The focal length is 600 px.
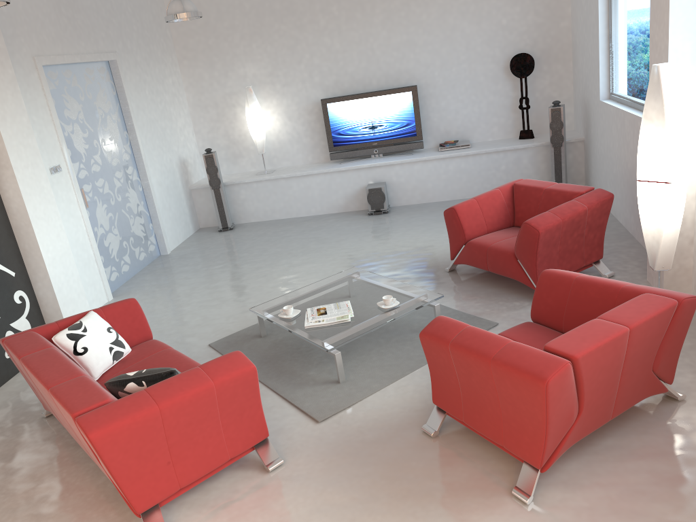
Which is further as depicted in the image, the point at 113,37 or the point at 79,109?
the point at 113,37

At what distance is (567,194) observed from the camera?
5214 mm

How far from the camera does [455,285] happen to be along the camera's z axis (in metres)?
5.52

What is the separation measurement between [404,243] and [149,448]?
172 inches

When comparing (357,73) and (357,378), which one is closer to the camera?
(357,378)

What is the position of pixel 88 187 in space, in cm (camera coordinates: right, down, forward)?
(-282, -79, 655)

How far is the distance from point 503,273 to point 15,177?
13.8ft

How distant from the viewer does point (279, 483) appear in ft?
10.8

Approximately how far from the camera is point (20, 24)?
561 cm

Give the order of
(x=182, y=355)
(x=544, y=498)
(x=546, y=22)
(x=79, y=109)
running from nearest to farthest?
(x=544, y=498) < (x=182, y=355) < (x=79, y=109) < (x=546, y=22)

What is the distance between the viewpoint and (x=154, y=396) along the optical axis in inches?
118

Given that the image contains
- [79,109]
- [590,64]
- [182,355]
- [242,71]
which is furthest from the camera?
[242,71]

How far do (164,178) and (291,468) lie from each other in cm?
566

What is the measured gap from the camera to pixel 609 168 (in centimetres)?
668

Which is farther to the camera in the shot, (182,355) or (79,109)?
(79,109)

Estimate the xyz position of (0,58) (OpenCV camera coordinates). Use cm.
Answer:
(-290, -169, 503)

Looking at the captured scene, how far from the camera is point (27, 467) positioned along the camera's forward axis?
381 cm

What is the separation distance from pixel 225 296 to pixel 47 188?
6.31 ft

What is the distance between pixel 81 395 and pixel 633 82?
18.5 ft

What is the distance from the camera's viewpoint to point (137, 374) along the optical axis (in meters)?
3.22

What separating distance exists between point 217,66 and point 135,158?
2111mm

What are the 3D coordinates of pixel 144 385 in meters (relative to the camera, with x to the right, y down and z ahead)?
(-1.08, 0.66, 3.20)

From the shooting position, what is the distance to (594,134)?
284 inches
